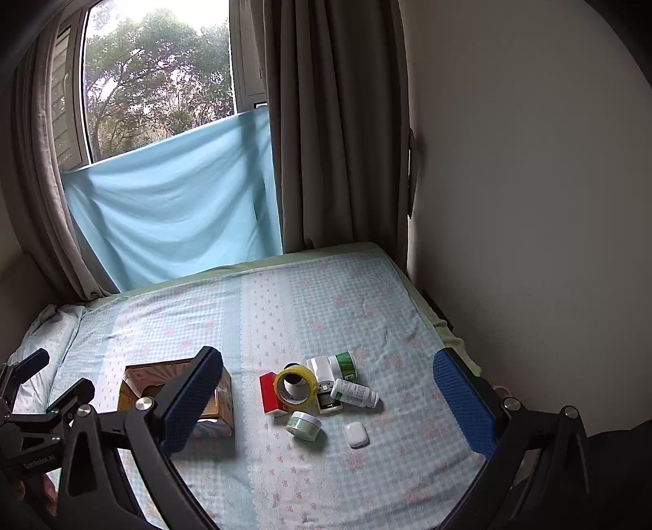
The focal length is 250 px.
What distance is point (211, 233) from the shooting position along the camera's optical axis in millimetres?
1156

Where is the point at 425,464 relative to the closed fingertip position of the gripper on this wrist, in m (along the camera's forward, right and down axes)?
(0.258, 0.206, 0.352)

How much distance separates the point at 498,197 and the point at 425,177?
1.218ft

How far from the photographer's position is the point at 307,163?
88.0 cm

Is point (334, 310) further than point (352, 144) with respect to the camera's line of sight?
No

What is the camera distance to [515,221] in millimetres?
501

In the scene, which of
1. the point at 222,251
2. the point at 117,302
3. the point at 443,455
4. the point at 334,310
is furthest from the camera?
the point at 222,251

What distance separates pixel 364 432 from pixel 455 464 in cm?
22.4

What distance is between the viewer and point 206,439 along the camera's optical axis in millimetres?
466

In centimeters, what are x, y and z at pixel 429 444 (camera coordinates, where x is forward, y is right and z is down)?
(42.5, 22.4, 36.1)

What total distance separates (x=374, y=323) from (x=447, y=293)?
1.237ft

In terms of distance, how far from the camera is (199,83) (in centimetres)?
75.2

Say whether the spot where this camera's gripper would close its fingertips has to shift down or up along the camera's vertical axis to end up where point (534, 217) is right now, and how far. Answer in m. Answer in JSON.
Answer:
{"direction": "up", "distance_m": 0.184}

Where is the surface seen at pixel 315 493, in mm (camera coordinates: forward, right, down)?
(369, -23, 436)

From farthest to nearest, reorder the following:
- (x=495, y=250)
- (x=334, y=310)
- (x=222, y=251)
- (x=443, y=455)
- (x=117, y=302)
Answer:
1. (x=222, y=251)
2. (x=117, y=302)
3. (x=334, y=310)
4. (x=495, y=250)
5. (x=443, y=455)

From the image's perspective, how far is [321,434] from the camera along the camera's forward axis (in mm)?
486

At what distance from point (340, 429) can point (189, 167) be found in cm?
116.7

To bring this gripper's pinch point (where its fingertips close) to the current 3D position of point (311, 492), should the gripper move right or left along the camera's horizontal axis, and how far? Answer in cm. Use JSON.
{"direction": "left", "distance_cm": 3.1}

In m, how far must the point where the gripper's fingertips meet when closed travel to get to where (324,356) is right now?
0.540

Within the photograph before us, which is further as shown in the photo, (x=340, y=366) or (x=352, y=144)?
(x=352, y=144)

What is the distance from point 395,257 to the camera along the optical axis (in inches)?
45.17

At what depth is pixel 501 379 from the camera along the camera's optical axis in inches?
24.56

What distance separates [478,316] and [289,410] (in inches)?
26.10

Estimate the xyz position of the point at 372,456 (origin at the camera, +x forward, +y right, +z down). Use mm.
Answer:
(427, 96, 376)

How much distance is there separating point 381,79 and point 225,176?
2.597ft

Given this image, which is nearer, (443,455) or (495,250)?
(443,455)

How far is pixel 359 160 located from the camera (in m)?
0.928
